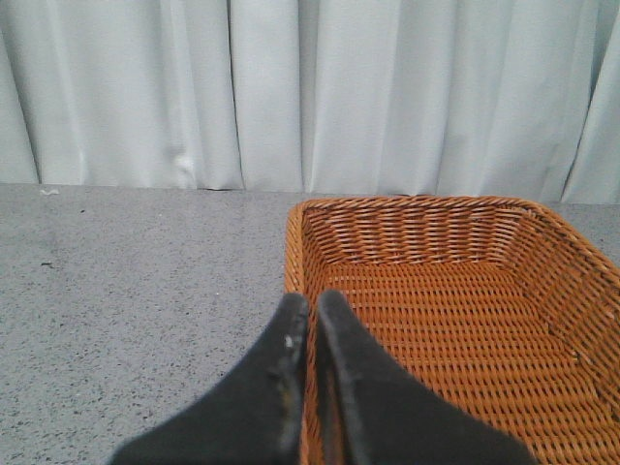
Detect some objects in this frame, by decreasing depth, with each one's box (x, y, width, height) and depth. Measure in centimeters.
- white curtain: [0, 0, 620, 202]; 56.7 cm
- brown wicker basket: [285, 197, 335, 268]; 39.8 cm

